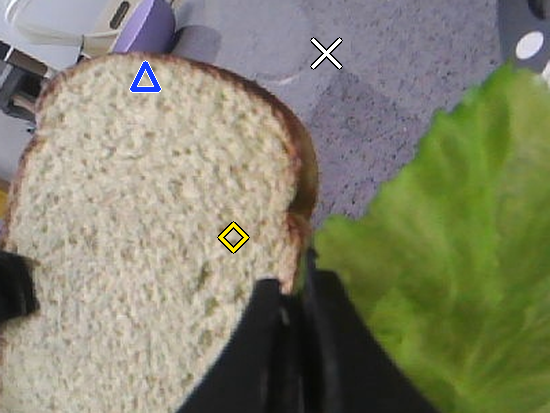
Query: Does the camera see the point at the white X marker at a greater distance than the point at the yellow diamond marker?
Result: Yep
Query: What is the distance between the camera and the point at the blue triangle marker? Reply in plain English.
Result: Close to 8.2 in.
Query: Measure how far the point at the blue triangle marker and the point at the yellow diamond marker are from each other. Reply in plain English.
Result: Looks like 2.3 in.
